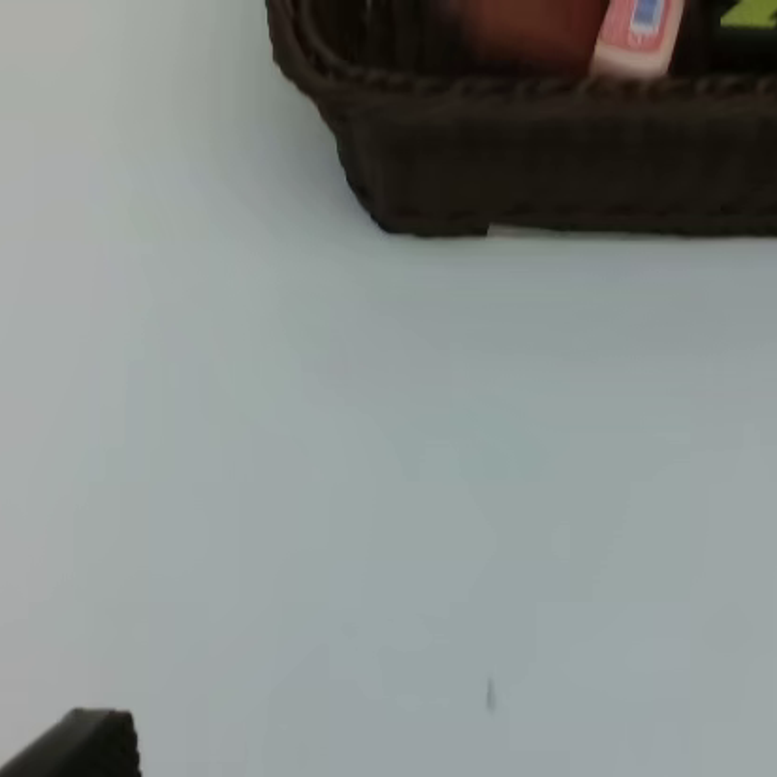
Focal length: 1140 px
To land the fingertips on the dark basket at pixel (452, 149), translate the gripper 0.4 centimeters to the left, 1.9 centimeters up and 31.0 centimeters forward.
